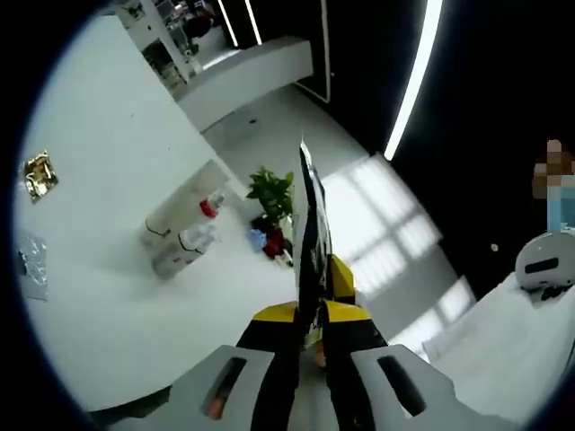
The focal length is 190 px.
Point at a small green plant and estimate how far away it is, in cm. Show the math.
Location: (280, 208)
Endpoints: (269, 221), (270, 171)
Span in the image = sqrt((270 - 269)**2 + (221 - 171)**2) = 50 px
True span ~ 29.9 cm
Distance from the camera = focal length * true span / span in the image = 190 * 29.9 / 50 = 113.6 cm
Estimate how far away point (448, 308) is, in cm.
194.1
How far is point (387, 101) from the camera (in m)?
2.238
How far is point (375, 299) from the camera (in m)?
2.102
